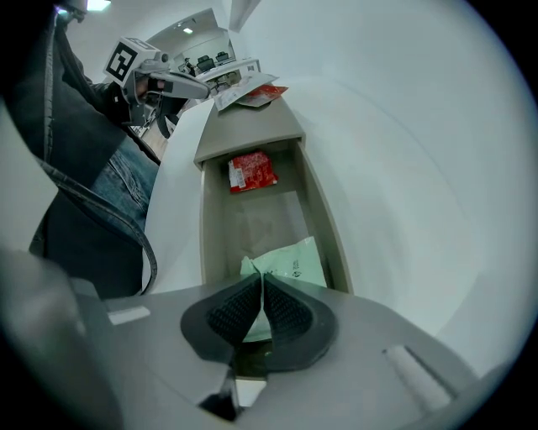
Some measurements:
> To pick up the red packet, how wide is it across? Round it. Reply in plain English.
Just about 6 centimetres.
